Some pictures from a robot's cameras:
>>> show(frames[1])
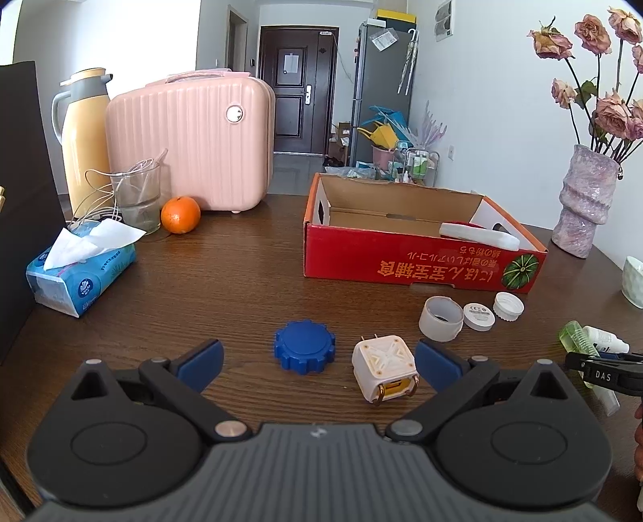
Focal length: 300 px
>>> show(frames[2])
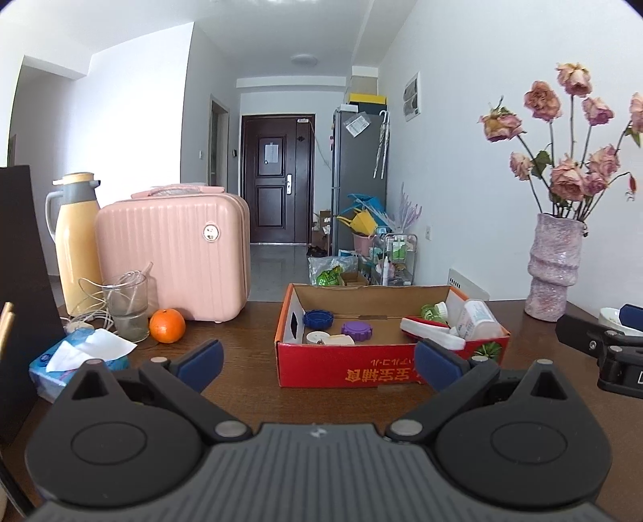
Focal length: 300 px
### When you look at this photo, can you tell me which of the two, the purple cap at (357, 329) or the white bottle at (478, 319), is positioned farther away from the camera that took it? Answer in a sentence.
Depth comparison of the purple cap at (357, 329) and the white bottle at (478, 319): the farther is the purple cap.

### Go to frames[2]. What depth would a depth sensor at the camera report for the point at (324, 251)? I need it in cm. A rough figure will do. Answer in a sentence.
Along the camera's viewing axis, the point at (324, 251) is 402 cm out.

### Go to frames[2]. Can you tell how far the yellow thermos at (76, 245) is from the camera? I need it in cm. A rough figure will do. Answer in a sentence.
The camera is separated from the yellow thermos at (76, 245) by 48 cm.

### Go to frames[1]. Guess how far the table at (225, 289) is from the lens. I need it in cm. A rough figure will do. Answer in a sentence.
In camera coordinates, the table at (225, 289) has a depth of 33 cm.

